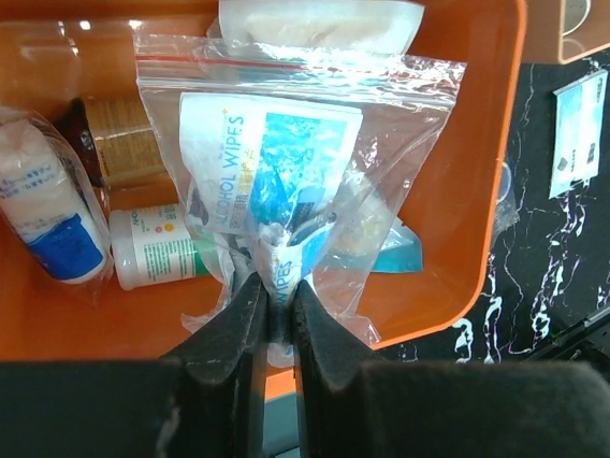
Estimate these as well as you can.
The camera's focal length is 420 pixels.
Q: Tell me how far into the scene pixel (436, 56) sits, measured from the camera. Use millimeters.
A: Maybe 199 millimeters.
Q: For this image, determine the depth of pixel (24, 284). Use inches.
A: Its depth is about 7.7 inches.
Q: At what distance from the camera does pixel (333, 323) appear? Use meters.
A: The camera is 0.098 meters from pixel (333, 323).
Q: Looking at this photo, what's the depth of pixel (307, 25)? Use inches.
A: It's 7.1 inches away.
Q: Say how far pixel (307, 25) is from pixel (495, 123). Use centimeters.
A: They're about 9.0 centimeters apart.
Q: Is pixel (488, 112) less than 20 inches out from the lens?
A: yes
